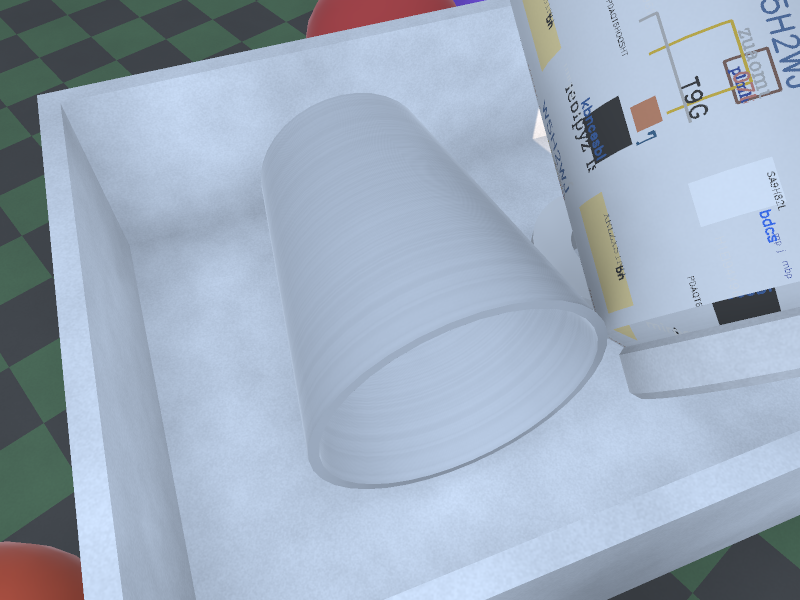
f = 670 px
measured depth of the cup near column 401, row 283: 162 mm
pixel column 588, row 247 range from camera: 184 mm
depth of pixel column 361, row 481: 203 mm
pixel column 353, row 87 distance from viewpoint: 264 mm
farther of pixel column 559, row 462 and pixel column 493, row 90: pixel column 493, row 90
extra depth of pixel column 298, row 0 over pixel column 275, row 305: 142 mm
